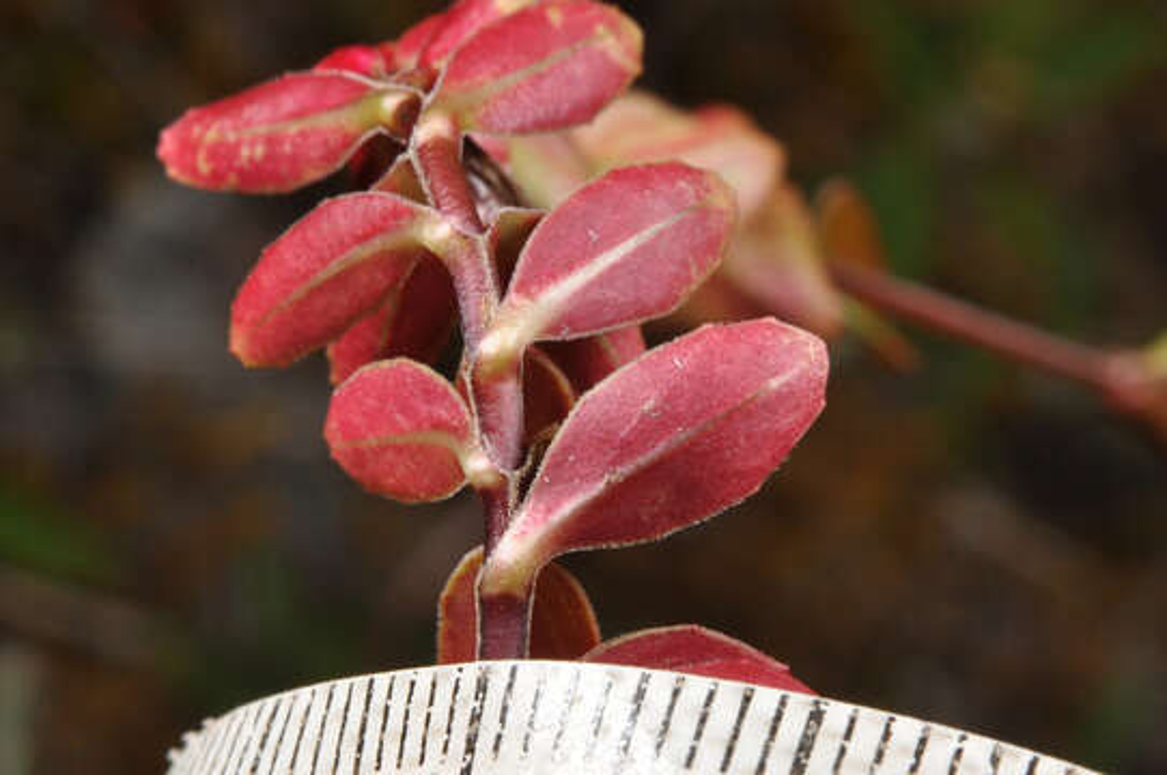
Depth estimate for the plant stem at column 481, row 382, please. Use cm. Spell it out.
six centimetres
